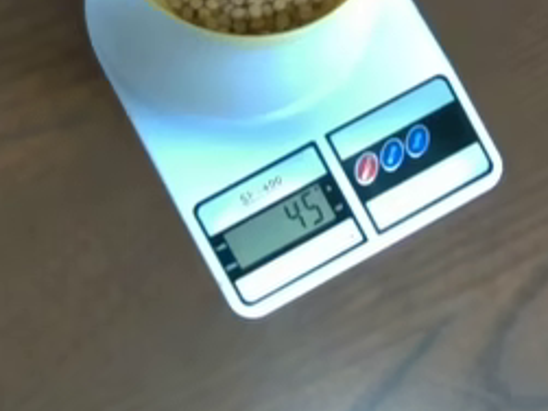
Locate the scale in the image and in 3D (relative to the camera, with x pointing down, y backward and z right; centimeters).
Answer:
[444,160], at (-2.2, -34.6, 8.4)

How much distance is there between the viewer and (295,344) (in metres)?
0.351

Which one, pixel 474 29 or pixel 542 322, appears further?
pixel 474 29

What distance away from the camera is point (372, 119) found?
1.133ft

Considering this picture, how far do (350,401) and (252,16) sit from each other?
0.188m

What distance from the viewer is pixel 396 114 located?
1.134 feet

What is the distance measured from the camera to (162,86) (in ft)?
1.090

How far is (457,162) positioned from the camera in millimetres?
346

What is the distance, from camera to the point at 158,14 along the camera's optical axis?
12.72 inches

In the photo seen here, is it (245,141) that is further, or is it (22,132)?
(22,132)

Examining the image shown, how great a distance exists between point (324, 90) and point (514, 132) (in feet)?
0.350

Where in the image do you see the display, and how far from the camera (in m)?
(284, 213), 0.342 m

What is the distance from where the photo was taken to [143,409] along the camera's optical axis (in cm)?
34.8

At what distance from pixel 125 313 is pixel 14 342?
56 mm

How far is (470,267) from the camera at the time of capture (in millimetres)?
354

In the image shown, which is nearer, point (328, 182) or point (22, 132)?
point (328, 182)

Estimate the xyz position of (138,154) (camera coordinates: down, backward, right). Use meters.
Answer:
(-0.026, -0.366, -0.069)

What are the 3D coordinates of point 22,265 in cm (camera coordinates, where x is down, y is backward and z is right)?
(3.0, -35.9, -12.5)

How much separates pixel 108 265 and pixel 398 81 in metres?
0.170
